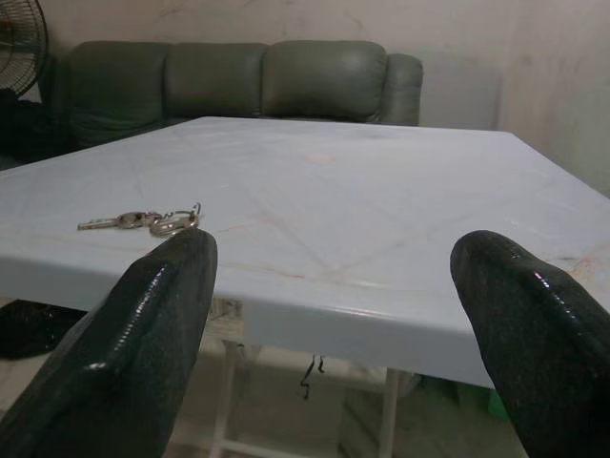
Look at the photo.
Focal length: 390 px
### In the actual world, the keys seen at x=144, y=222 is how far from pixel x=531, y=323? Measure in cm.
33.2

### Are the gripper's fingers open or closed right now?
Open, with a wide gap.

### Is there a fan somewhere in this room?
Yes, at the upper left.

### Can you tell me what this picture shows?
A gripper's two dark fingers reach toward a white table with a small bunch of keys on it, with a dark green padded sofa and part of a fan behind.

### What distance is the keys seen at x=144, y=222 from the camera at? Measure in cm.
34.5

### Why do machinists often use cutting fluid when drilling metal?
It cools and lubricates the drill bit, so it cuts more cleanly and lasts longer.

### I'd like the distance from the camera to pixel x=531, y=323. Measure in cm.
7.0

